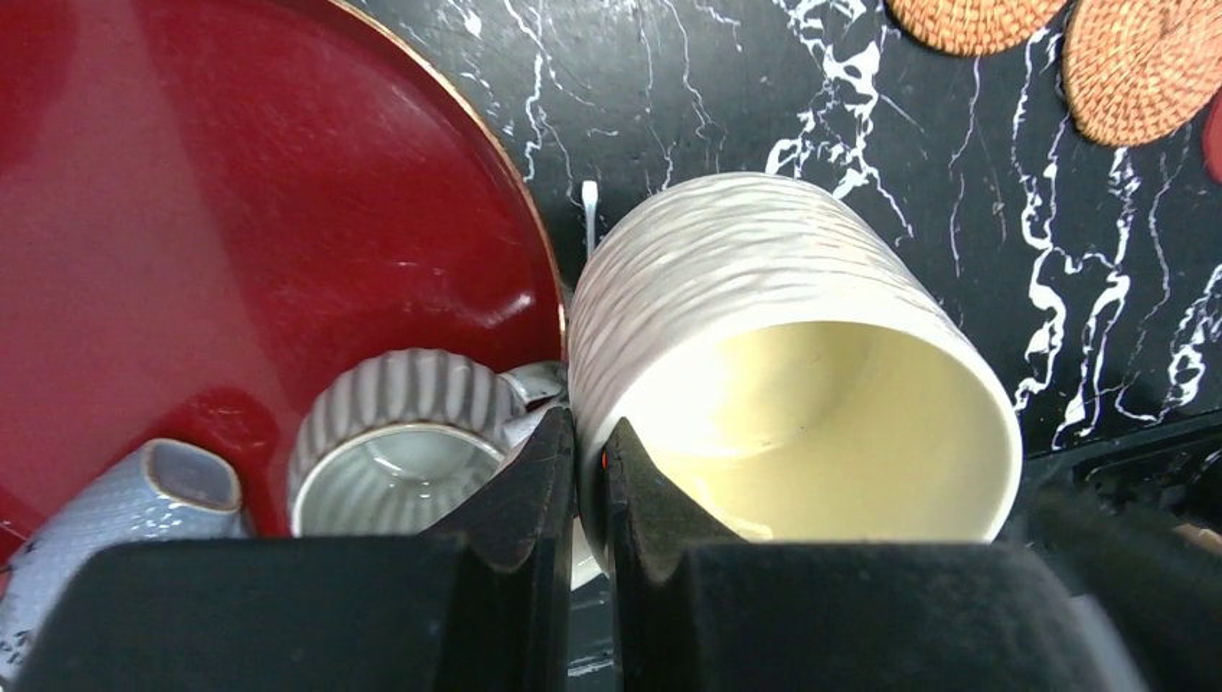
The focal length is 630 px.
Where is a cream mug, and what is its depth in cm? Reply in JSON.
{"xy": [796, 378], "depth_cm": 18.6}
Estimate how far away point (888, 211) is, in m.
0.310
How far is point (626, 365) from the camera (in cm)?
12.1
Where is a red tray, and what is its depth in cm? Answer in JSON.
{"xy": [268, 219], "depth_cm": 25.9}
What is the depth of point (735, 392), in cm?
19.2
